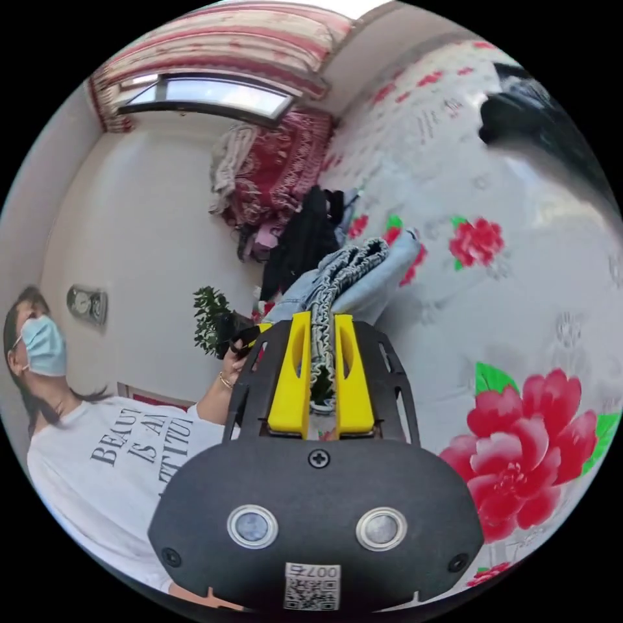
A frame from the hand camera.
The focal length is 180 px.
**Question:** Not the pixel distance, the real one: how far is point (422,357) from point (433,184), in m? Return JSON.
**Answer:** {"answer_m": 0.313}

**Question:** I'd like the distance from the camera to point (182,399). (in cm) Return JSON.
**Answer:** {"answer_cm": 116.4}

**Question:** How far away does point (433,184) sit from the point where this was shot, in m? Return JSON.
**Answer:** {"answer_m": 0.239}

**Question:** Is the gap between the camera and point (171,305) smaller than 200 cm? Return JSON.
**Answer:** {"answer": true}

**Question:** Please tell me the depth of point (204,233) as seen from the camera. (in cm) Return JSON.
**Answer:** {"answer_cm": 113.7}

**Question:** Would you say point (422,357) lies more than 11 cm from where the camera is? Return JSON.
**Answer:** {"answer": true}

